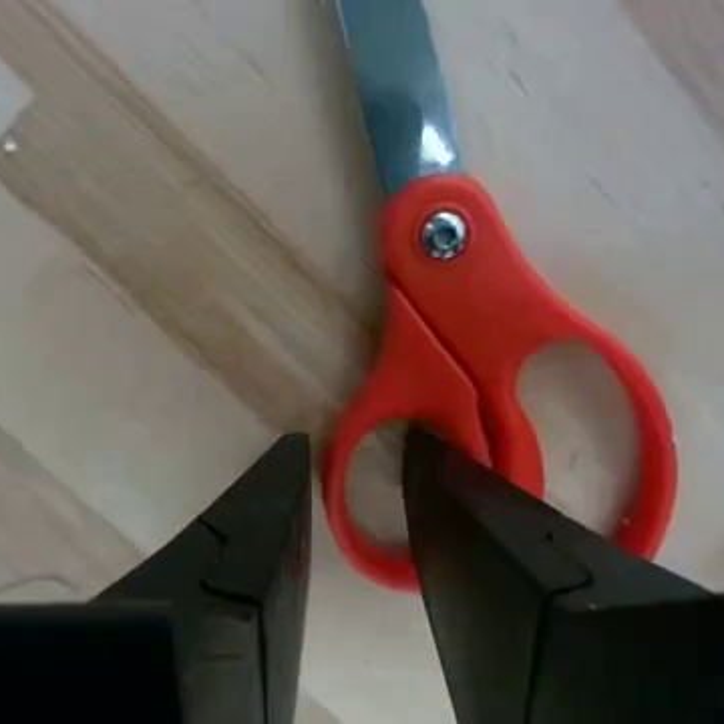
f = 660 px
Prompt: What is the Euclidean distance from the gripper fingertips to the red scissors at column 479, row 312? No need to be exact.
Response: roughly 3 cm

